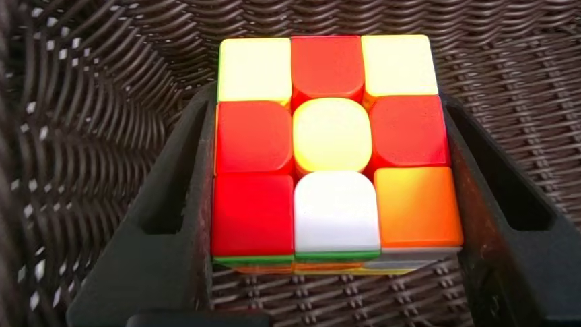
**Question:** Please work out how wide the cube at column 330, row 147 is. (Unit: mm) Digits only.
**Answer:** 20

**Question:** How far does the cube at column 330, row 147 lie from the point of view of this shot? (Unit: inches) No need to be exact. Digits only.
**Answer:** 4

